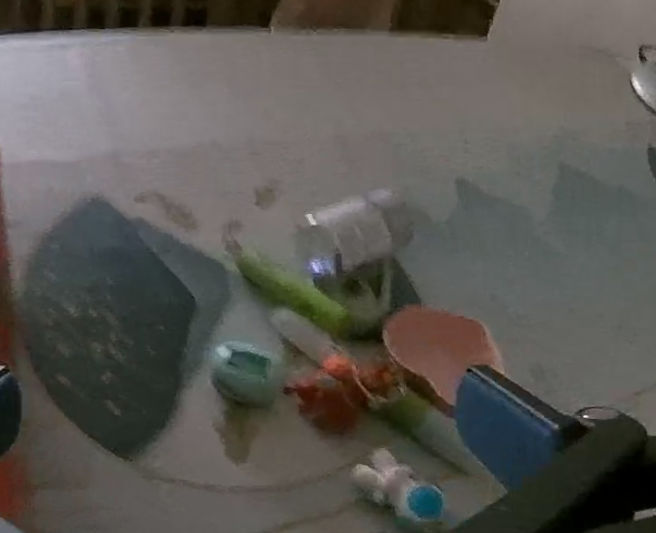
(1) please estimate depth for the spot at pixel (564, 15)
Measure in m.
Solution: 1.20 meters
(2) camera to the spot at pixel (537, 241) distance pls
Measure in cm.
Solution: 51 centimeters
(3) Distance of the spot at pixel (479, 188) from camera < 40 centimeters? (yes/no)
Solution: No
